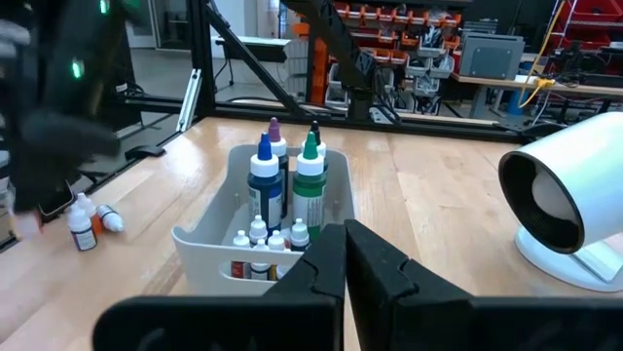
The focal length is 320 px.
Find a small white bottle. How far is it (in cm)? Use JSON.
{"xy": [260, 268], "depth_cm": 22.6}
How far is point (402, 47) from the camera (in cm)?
209.2
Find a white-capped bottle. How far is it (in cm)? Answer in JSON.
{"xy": [79, 220], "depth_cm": 30.7}
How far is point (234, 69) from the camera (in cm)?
453.6
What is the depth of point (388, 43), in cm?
210.5
